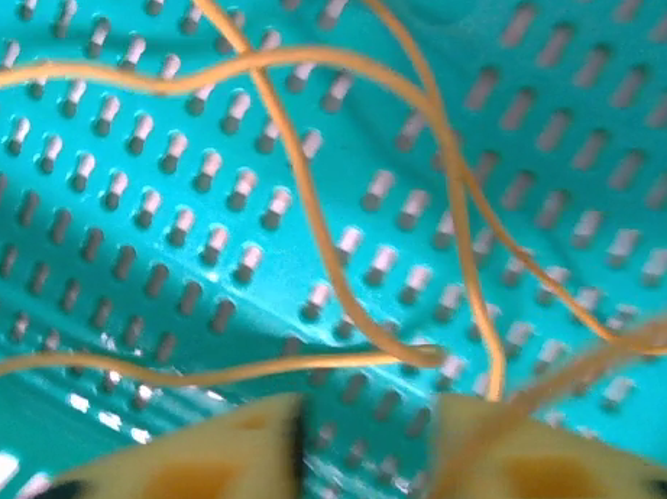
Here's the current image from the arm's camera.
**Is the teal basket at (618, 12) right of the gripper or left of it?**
That's right.

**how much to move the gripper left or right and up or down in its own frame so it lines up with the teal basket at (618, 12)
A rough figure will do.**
It's 5 cm right and 6 cm up in the gripper's frame.

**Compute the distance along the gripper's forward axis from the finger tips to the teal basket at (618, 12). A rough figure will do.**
It's 5 cm.

